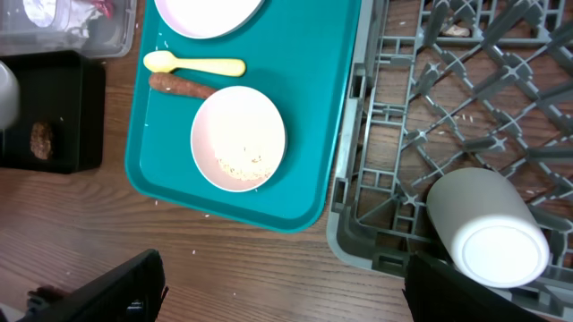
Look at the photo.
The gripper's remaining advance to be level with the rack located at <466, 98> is 22.7cm.
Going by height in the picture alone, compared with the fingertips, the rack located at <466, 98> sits higher.
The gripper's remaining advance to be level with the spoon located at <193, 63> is 33.4cm.
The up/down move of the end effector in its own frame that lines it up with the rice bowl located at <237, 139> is 5.6cm down.
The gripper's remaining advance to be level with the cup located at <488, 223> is 9.0cm.
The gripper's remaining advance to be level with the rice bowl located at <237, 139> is 26.9cm.
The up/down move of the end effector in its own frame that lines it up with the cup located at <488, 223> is 5.0cm down.
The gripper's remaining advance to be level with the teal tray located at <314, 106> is 27.0cm.
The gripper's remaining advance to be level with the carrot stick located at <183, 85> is 31.6cm.
